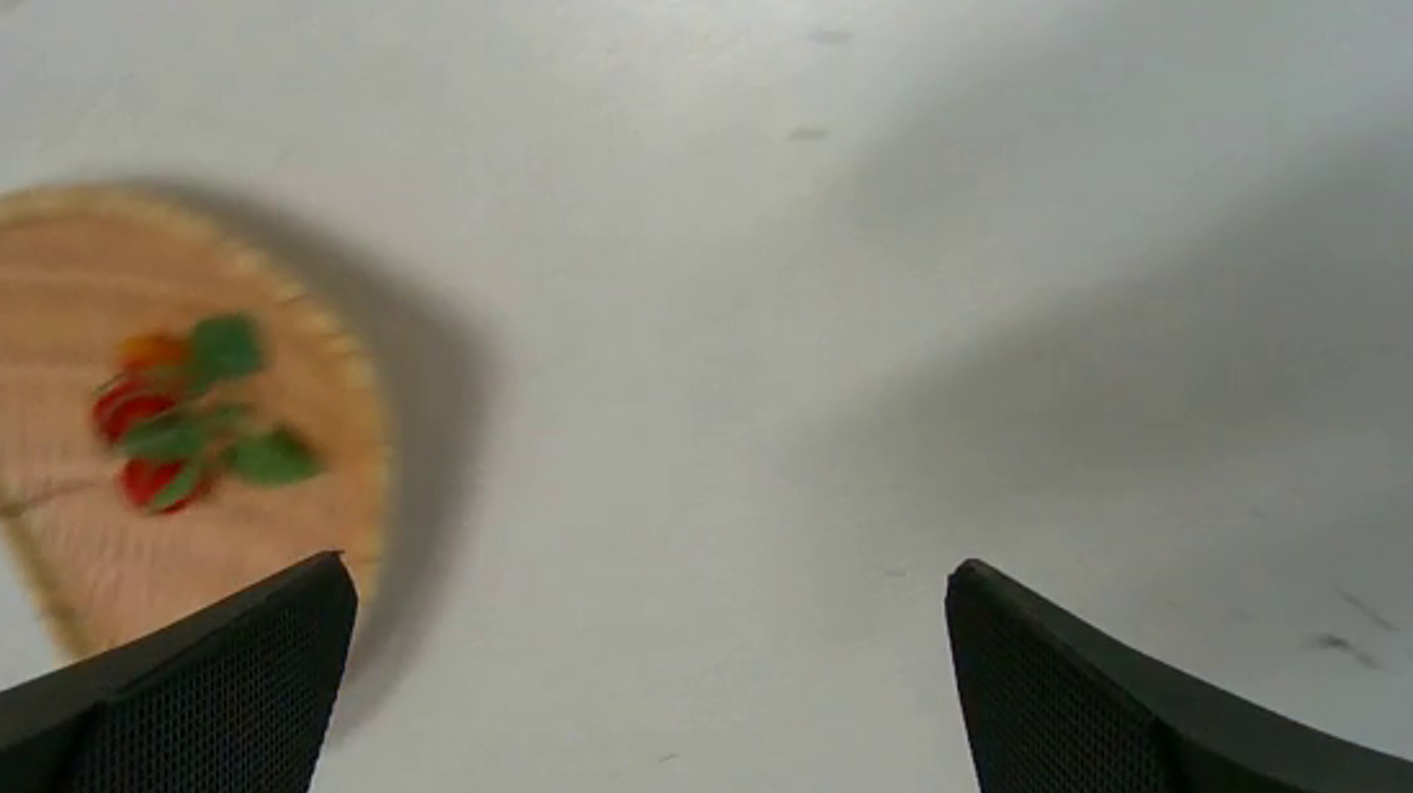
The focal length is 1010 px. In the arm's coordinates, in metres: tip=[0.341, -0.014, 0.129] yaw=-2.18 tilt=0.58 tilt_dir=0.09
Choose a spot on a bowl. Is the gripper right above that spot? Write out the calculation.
Bowl: at (21, 341)
Spot straight below the gripper: (853, 333)
Offset right in the image ≈ -0.287 m
Offset up in the image ≈ -0.037 m
Image right, in the arm's axes = (cos(yaw), sin(yaw)) = (cos(-2.18), sin(-2.18)) = (-0.572, -0.820)
Image up, in the arm's axes = (-sin(yaw), cos(yaw)) = (0.820, -0.572)
Move = offset right · image right + offset up · image up = -0.287 · (-0.572, -0.820) + (-0.037) · (0.820, -0.572) = (0.134, 0.257) m
New position = tip + move = (0.341, -0.014) + (0.134, 0.257) = (0.475, 0.243) m
Length of the move = √(0.134² + 0.257²) = 0.290 m
Lined up (within 0.02 m)? 0.290 ≥ 0.02, so no
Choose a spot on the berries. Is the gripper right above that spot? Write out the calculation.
Berries: at (184, 418)
Spot straight below the gripper: (853, 333)
Offset right in the image ≈ -0.220 m
Offset up in the image ≈ -0.056 m
Image right, in the arm's axes = (cos(yaw), sin(yaw)) = (cos(-2.18), sin(-2.18)) = (-0.572, -0.820)
Image up, in the arm's axes = (-sin(yaw), cos(yaw)) = (0.820, -0.572)
Move = offset right · image right + offset up · image up = -0.220 · (-0.572, -0.820) + (-0.056) · (0.820, -0.572) = (0.080, 0.212) m
New position = tip + move = (0.341, -0.014) + (0.080, 0.212) = (0.421, 0.198) m
Length of the move = √(0.080² + 0.212²) = 0.227 m
Lined up (within 0.02 m)? 0.227 ≥ 0.02, so no
